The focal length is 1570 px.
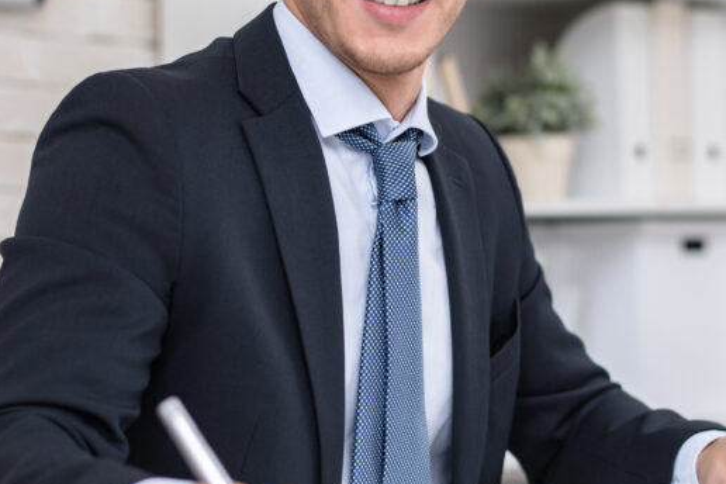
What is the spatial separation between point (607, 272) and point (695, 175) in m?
0.30

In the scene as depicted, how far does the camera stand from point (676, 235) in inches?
116

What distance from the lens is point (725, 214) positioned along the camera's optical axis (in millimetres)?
3117

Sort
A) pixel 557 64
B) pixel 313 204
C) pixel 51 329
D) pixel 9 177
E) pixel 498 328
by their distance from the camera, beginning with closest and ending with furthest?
pixel 51 329 < pixel 313 204 < pixel 498 328 < pixel 9 177 < pixel 557 64

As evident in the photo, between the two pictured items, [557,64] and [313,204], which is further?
[557,64]

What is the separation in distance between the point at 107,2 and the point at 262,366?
1.31 metres

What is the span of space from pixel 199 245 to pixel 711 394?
1.96 meters

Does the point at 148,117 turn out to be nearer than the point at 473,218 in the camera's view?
Yes

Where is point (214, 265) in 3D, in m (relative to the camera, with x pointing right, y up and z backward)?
(-0.12, -0.02, -1.25)

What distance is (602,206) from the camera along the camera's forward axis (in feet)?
8.99

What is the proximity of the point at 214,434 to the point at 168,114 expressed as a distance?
0.26 metres

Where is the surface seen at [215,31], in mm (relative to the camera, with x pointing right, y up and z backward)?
(-223, 320, -2388)

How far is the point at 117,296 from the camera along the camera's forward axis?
114 centimetres

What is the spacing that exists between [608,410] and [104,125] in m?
0.58

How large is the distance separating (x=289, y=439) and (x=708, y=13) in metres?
2.03

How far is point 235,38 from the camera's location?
144 centimetres

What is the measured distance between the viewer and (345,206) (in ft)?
4.60

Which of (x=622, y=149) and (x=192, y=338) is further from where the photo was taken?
(x=622, y=149)

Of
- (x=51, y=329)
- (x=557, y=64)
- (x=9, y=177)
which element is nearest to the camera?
(x=51, y=329)

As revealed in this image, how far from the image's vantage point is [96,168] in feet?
3.99

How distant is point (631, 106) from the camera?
9.45 feet

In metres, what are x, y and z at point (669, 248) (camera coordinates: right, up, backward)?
(0.58, -0.01, -2.93)

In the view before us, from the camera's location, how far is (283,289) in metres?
1.29
